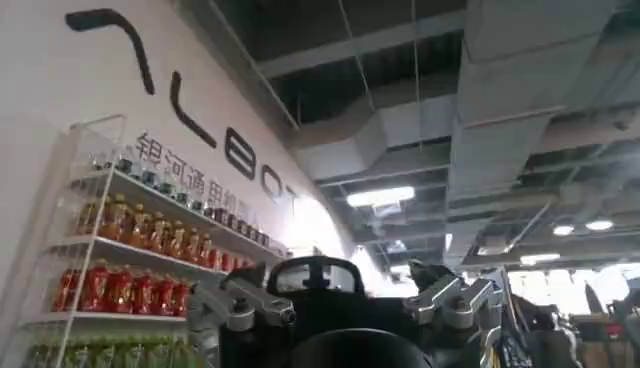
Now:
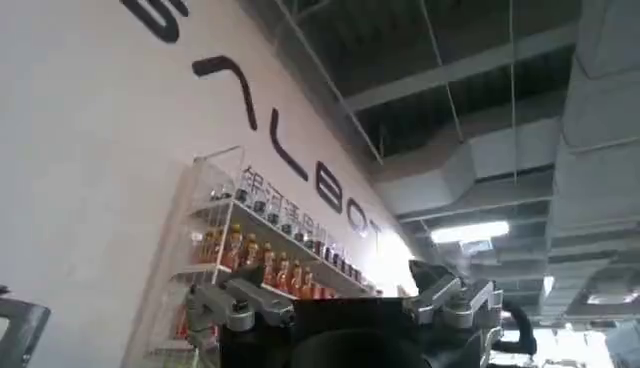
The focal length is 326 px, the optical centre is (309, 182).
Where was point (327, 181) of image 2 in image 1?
[238, 148]
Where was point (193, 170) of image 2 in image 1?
[70, 138]
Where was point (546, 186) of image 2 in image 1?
[445, 156]
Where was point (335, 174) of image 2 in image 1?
[248, 141]
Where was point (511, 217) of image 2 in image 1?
[417, 183]
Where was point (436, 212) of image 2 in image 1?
[352, 178]
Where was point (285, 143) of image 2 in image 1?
[189, 109]
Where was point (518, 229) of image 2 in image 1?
[423, 193]
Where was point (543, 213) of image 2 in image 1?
[443, 179]
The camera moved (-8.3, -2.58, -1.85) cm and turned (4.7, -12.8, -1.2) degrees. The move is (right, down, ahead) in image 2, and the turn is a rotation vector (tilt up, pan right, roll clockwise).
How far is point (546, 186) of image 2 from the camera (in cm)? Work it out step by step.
Same point in image 1: (445, 156)
Lens distortion: small
Without the rotation = (445, 156) rotated by (-4.7, 12.8, 1.2) degrees = (541, 185)
Shift in x = 541 - 546 = -5 px, too small to triangulate
Estimated depth ~ 288.3 cm
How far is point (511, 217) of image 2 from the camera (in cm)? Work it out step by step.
Same point in image 1: (417, 183)
Lens distortion: small
Without the rotation = (417, 183) rotated by (-4.7, 12.8, 1.2) degrees = (506, 215)
Shift in x = 506 - 511 = -5 px, too small to triangulate
Estimated depth ~ 327.2 cm
